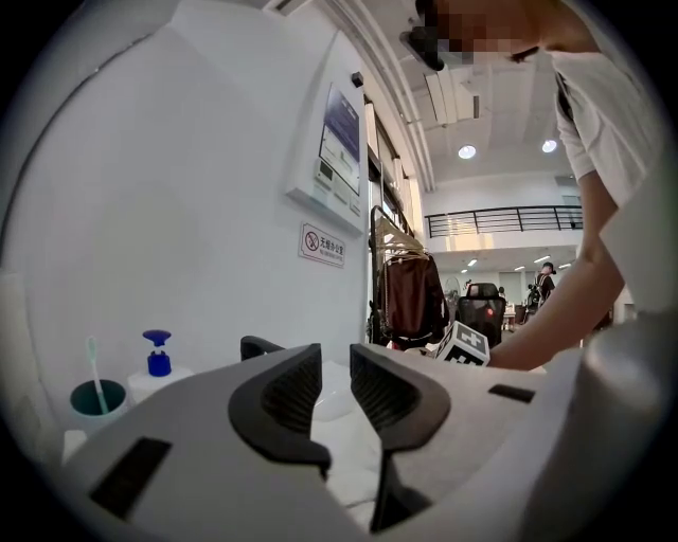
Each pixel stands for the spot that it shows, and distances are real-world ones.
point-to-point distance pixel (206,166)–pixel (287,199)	0.236m
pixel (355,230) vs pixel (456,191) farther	pixel (456,191)
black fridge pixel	can't see any black fridge
